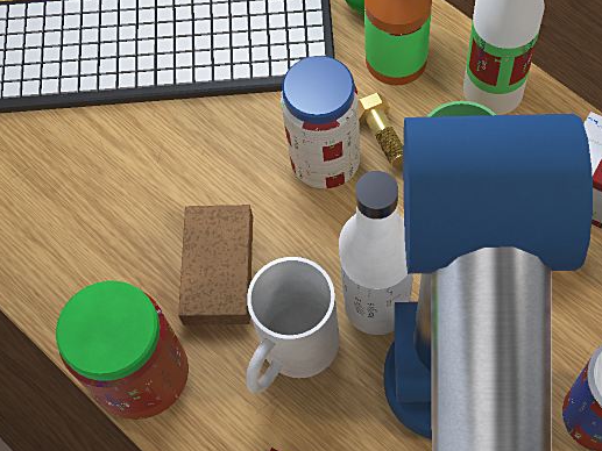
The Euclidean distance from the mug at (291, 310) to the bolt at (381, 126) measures 0.198 m.
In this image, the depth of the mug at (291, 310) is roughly 0.906 m.
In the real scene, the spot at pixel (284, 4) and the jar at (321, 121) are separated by 0.239 m, point to point.
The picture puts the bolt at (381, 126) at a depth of 0.956 m.
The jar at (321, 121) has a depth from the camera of 0.845 m.
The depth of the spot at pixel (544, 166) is 0.466 m.
